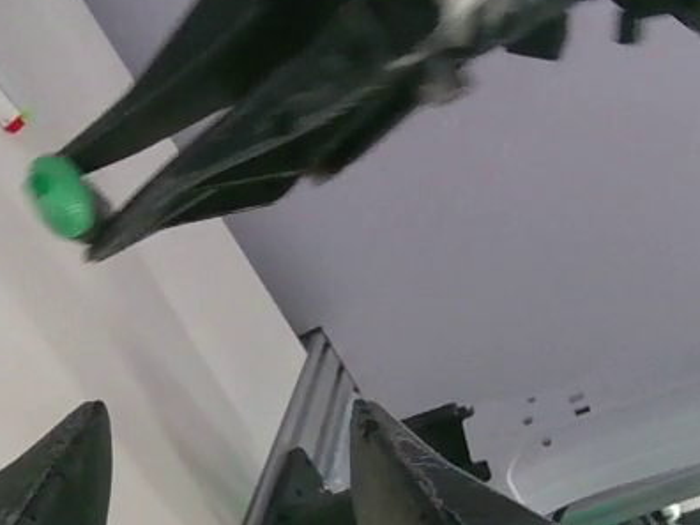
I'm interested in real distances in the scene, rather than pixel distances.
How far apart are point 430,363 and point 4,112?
0.49m

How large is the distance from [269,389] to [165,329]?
137 mm

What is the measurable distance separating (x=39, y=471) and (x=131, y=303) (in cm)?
40.0

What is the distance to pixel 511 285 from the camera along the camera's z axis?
765 millimetres

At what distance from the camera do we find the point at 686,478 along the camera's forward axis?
0.44 m

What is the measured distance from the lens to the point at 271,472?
0.55m

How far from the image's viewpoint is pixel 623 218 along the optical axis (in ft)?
2.42

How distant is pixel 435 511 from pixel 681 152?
2.282ft

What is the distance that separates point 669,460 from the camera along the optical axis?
429 mm

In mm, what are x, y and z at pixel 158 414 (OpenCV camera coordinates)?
(-119, 94, 452)

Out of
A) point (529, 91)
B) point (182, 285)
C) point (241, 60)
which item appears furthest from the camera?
point (529, 91)

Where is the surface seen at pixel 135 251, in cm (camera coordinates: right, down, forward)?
(-15.2, -0.7, 52.2)

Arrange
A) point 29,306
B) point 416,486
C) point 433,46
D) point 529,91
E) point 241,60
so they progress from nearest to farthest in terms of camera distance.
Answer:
point 416,486 → point 433,46 → point 241,60 → point 29,306 → point 529,91

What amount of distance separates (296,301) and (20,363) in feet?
1.42

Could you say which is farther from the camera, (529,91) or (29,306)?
(529,91)

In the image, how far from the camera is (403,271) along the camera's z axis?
76.6 centimetres

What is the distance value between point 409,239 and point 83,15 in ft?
1.18

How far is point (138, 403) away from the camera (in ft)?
1.44

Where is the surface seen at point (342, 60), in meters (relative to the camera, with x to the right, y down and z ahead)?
(-0.003, -0.054, 0.214)

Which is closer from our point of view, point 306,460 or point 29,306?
point 29,306

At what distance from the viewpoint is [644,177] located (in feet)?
2.38

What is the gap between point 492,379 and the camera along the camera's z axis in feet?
2.61

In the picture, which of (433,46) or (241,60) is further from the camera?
(241,60)
